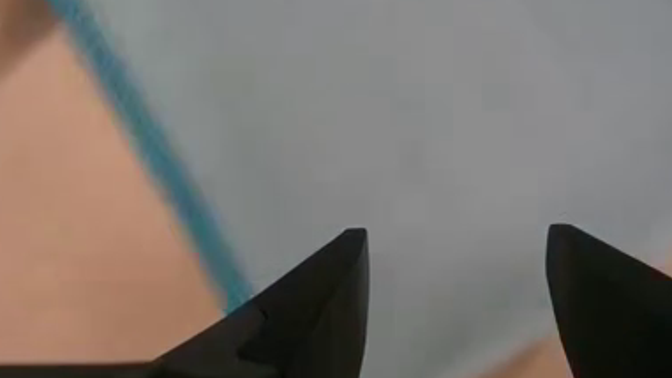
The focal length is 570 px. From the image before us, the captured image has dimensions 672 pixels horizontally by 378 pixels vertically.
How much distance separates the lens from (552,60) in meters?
0.14

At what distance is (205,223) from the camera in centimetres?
13.5

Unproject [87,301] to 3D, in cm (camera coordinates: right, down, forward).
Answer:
(-5.4, 2.4, 13.3)

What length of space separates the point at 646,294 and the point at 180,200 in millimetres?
99

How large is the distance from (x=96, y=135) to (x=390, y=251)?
7.2 cm

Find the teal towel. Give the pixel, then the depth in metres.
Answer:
(397, 59), 0.138 metres

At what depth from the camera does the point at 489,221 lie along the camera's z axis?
136 mm

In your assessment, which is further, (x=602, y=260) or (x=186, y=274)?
(x=186, y=274)

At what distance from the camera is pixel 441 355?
0.13m

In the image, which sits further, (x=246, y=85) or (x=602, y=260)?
(x=246, y=85)

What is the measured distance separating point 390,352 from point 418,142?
0.162ft

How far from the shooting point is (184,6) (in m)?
0.14

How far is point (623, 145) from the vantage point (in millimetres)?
137

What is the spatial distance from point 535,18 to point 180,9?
0.287ft

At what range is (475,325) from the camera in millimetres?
134

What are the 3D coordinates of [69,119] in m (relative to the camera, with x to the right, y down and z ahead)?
(-0.060, -0.016, 0.135)

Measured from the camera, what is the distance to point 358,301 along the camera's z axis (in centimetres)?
9.3
